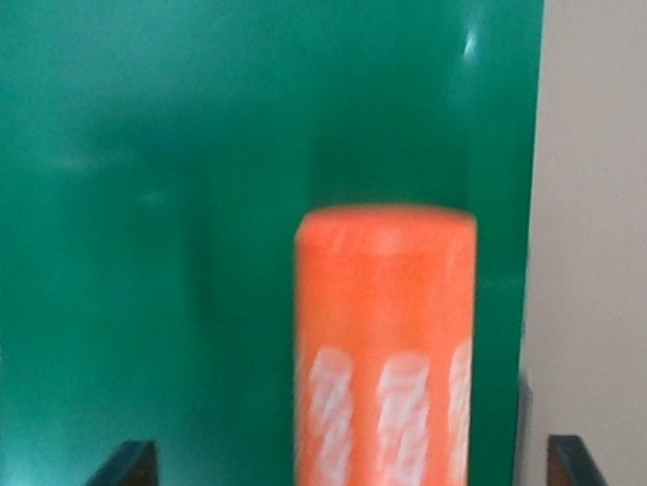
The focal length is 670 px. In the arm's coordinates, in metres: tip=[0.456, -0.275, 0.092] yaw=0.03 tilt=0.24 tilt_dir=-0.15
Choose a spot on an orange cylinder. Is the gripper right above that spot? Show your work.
Orange cylinder: at (385, 389)
Where the gripper would land: (357, 454)
Gap right in the image: about 0.007 m
Gap up in the image: about 0.018 m
Image right, in the arm's axes = (cos(yaw), sin(yaw)) = (cos(0.03), sin(0.03)) = (1.000, 0.030)
Image up, in the arm's axes = (-sin(yaw), cos(yaw)) = (-0.030, 1.000)
Move = gap right * image right + gap up * image up = 0.007 * (1.000, 0.030) + 0.018 * (-0.030, 1.000) = (0.006, 0.018) m
Target = tip + move = (0.456, -0.275) + (0.006, 0.018) = (0.462, -0.257) m
Distance to move = sqrt(0.006^2 + 0.018^2) = 0.019 m
Lined up (within 0.02 m)? 0.019 < 0.02, so yes
